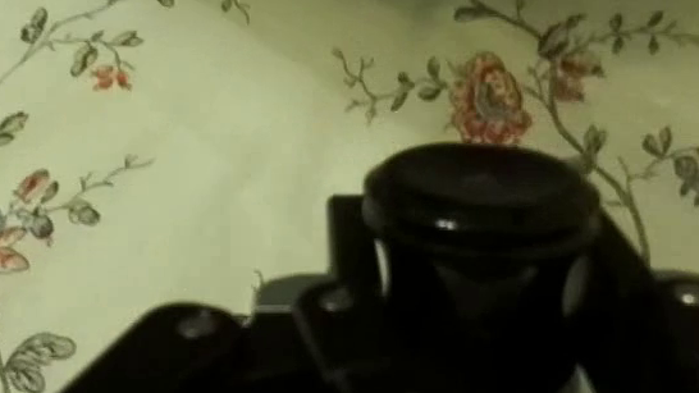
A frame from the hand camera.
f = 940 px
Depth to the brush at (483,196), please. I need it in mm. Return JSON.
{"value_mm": 143}

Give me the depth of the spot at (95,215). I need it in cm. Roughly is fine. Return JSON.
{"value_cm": 23}

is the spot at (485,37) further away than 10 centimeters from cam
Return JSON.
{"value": true}

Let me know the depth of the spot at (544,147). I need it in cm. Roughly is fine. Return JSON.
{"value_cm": 24}

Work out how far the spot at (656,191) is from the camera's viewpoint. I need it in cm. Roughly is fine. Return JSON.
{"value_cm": 23}

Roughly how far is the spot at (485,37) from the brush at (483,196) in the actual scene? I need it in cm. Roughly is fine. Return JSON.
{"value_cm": 12}

